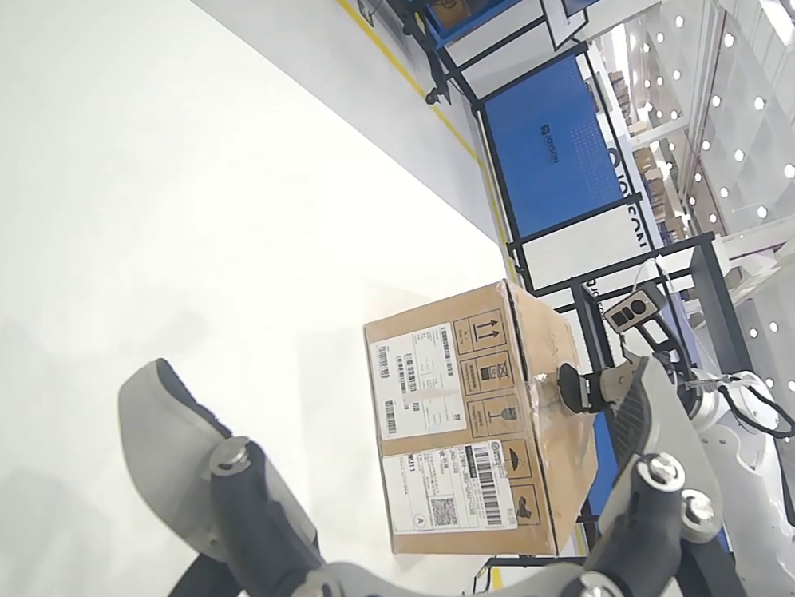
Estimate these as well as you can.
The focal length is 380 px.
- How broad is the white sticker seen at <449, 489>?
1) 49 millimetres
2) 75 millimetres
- 2
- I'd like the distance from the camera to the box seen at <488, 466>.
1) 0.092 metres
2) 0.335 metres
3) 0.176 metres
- 2
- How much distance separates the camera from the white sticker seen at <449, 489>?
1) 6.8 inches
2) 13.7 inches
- 2
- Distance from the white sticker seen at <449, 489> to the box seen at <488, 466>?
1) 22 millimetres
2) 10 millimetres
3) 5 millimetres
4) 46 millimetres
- 4
